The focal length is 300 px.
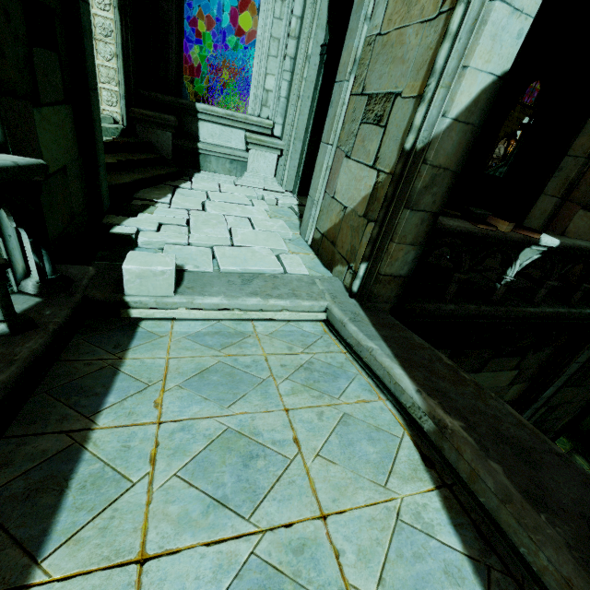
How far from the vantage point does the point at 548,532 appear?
1478 millimetres

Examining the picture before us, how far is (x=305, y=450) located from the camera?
2.02m

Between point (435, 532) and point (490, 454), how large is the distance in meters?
0.58

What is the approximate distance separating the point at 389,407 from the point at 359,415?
12.7 inches

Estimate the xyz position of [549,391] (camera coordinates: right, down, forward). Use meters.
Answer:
(6.18, 2.34, 7.16)

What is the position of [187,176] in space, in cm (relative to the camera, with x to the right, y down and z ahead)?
(-270, -298, 741)

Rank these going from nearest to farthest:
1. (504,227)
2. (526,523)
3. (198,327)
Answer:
(526,523) < (198,327) < (504,227)

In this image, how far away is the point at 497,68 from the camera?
269 centimetres

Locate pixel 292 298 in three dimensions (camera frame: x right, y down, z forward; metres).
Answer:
(-0.03, 0.04, 3.70)

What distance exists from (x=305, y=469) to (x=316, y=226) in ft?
13.8

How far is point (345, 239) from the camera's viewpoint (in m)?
4.34

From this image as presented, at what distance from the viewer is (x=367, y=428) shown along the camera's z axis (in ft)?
7.55

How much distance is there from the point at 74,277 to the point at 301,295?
2.51m

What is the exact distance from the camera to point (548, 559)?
141cm

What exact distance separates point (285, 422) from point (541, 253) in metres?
4.89

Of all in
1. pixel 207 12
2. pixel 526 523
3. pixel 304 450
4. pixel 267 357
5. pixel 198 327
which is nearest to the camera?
pixel 526 523

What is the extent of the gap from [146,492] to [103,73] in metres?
7.77

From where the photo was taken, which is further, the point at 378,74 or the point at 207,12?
the point at 207,12

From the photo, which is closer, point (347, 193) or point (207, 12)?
point (347, 193)

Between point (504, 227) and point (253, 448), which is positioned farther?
point (504, 227)

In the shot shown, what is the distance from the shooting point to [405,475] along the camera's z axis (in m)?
1.99

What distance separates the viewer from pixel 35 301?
8.64ft

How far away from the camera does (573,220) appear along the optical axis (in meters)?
6.54
